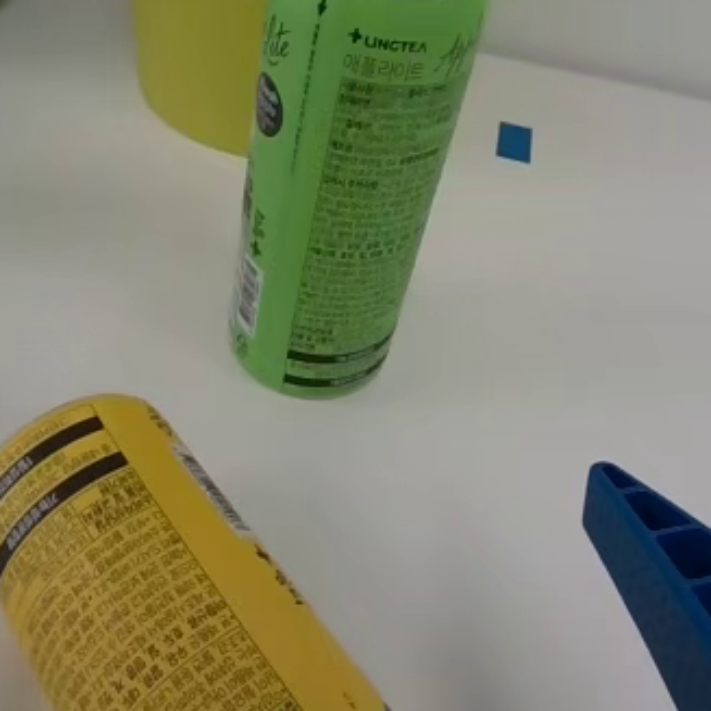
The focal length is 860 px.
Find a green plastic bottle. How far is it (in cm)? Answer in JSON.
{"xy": [372, 27], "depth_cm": 22.1}
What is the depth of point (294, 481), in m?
0.293
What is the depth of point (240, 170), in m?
0.429
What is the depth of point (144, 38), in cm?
43.8
